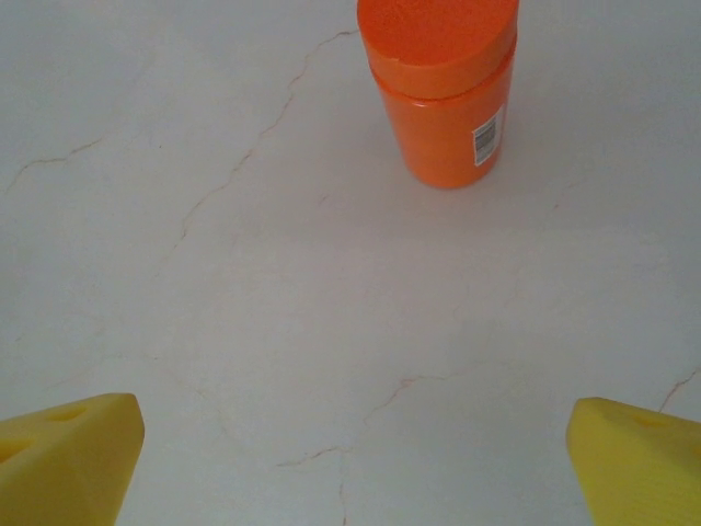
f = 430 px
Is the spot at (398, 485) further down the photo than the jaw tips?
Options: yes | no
yes
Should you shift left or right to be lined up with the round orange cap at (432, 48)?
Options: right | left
right
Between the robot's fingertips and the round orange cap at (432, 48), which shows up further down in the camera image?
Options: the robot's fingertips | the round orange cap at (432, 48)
the robot's fingertips
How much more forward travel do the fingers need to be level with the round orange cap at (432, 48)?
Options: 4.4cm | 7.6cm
7.6cm
